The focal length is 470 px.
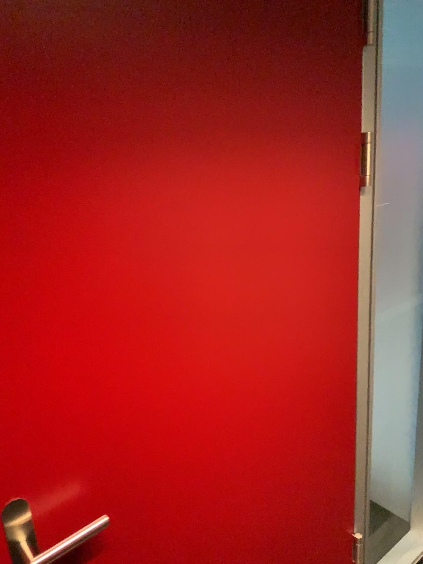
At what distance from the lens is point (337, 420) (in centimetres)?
125

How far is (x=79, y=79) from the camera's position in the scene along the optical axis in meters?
0.65

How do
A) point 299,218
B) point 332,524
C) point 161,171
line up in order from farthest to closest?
1. point 332,524
2. point 299,218
3. point 161,171

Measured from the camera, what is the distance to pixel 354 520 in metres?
1.40

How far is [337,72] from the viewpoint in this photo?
995 millimetres

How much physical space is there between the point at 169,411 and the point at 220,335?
17cm

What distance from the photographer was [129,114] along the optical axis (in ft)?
2.33

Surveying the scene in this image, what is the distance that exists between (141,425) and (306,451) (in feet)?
1.73

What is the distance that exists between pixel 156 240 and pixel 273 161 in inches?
12.0

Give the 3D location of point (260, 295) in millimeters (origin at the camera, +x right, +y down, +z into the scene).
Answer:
(102, 40, 966)

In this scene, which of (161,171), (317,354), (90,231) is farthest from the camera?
(317,354)

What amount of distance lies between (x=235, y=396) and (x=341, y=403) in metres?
0.41

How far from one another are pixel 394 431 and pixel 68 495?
4.96 ft

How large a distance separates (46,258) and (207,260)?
0.30 metres

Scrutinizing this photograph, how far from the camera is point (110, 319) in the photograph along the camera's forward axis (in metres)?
0.75

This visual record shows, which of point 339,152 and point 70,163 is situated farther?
point 339,152

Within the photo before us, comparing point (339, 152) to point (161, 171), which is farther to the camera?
point (339, 152)

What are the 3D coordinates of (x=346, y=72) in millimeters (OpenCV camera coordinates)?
(293, -440, 1014)

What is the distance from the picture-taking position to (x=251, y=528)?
1.08 meters

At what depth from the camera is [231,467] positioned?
3.28 feet

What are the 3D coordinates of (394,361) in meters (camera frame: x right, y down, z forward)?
(0.72, 0.33, 1.83)

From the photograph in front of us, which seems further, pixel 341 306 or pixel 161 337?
pixel 341 306

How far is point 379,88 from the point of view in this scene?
4.04ft
